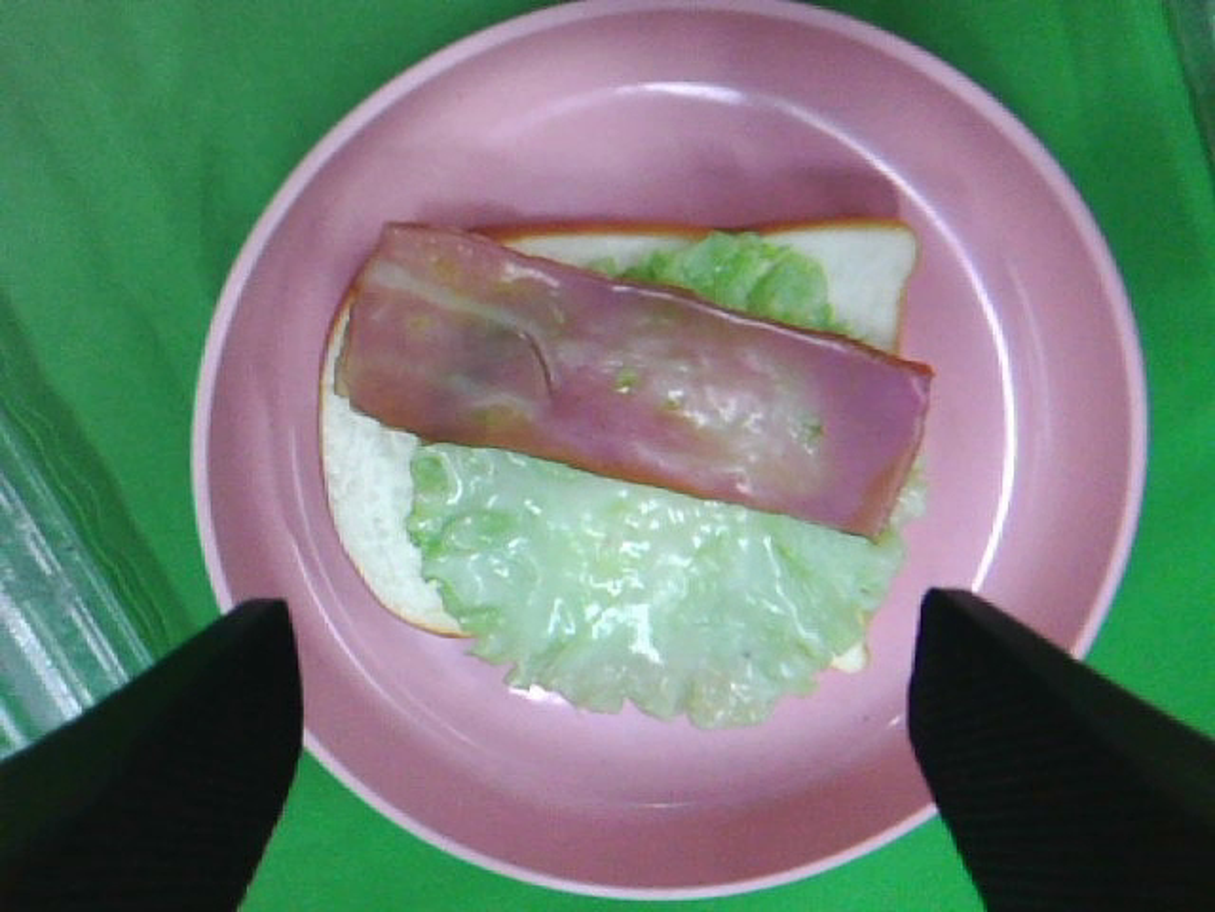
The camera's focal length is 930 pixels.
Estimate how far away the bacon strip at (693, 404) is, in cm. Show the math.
True size ≈ 12.7 cm
Endpoints: (350, 308), (909, 465)
Apparent size = √((909 - 350)² + (465 - 308)²) = 581 px
Depth = focal length · true size / apparent size = 930 · 12.7 / 581 = 20.3 cm
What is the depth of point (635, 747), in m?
0.249
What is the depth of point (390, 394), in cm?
20.2
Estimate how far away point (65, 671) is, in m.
0.249
